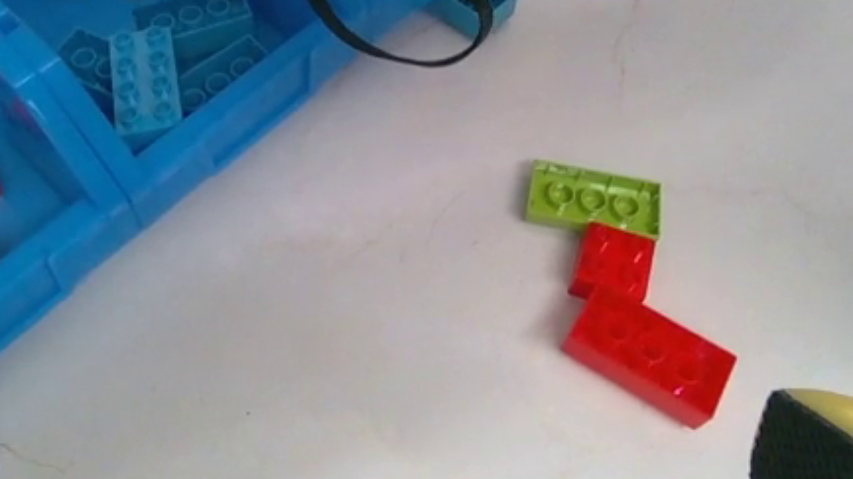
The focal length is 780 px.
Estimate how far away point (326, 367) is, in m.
0.346
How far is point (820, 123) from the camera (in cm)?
41.9
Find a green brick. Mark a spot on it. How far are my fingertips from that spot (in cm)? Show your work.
Where the fingertips would meet: pixel (366, 431), depth ≈ 9.4 cm
Green brick: pixel (574, 198), depth ≈ 38.3 cm
Ahead = object depth - fingertip depth = 38.3 - 9.4 = 28.9 cm
Right of the fingertips ≈ 10.7 cm
Down from the fingertips ≈ -0.8 cm
Straight-line distance = √(ahead² + right² + down²) = √(28.9² + 10.7² + (-0.8)²) = 30.8 cm
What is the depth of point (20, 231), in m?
0.381
